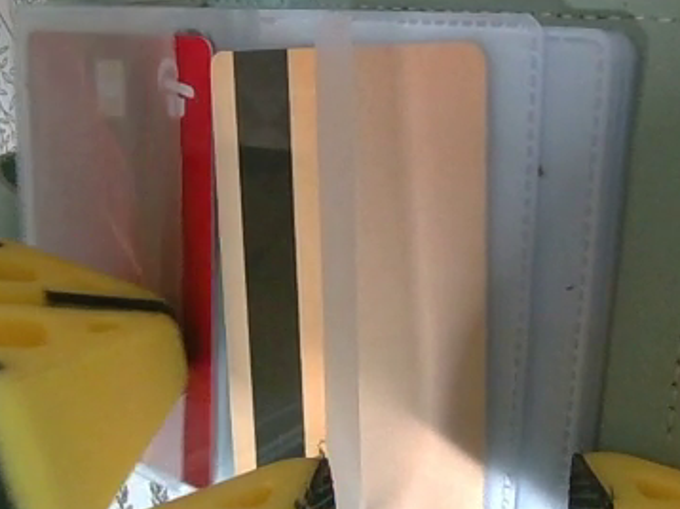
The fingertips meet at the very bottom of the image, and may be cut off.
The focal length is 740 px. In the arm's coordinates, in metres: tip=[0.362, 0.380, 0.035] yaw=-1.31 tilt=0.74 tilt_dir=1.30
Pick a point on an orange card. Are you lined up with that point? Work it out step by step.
Orange card: at (411, 321)
Going straight down, the gripper lands at: (487, 468)
Offset right in the picture ≈ -0.010 m
Offset up in the picture ≈ 0.019 m
Picture right, in the arm's axes = (cos(yaw), sin(yaw)) = (cos(-1.31), sin(-1.31)) = (0.258, -0.966)
Picture up, in the arm's axes = (-sin(yaw), cos(yaw)) = (0.966, 0.258)
Move = offset right × picture right + offset up × picture up = -0.010 × (0.258, -0.966) + 0.019 × (0.966, 0.258) = (0.016, 0.015) m
Goal = tip + move = (0.362, 0.380) + (0.016, 0.015) = (0.378, 0.395) m
Distance to move = √(0.016² + 0.015²) = 0.022 m
Lined up (within 0.02 m)? 0.022 ≥ 0.02, so no
